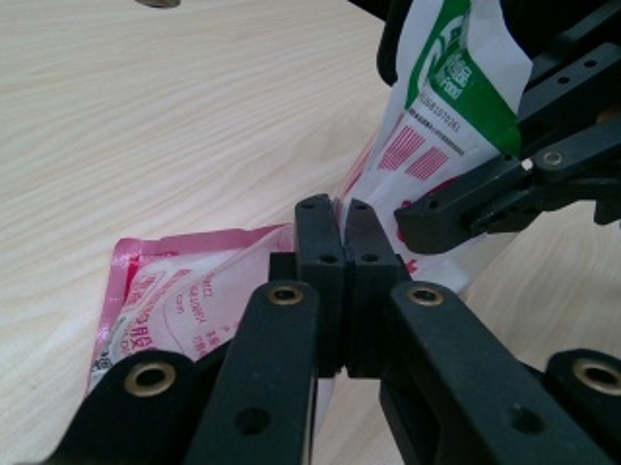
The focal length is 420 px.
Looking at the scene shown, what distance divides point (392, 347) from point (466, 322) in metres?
0.01

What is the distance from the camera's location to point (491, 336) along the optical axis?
2.54 inches

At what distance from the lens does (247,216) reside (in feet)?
0.87

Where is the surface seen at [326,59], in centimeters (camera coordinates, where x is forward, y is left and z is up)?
(43.9, -1.7, 18.1)

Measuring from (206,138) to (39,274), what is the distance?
147 mm

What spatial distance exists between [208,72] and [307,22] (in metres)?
0.18

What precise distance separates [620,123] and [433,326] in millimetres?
103

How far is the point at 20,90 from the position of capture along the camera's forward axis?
289mm

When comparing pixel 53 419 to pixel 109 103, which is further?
pixel 109 103

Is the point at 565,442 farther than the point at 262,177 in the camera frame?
No

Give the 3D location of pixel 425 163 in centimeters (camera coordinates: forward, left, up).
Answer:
(12.8, -3.5, 2.1)

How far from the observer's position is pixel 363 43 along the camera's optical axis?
1.601 ft

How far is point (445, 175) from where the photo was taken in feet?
0.43

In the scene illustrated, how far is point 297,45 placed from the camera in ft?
1.45

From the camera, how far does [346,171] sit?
1.050ft

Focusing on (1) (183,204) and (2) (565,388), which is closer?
(2) (565,388)

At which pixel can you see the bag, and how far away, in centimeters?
(441, 107), 11.9 centimeters

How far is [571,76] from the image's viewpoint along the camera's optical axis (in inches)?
5.80
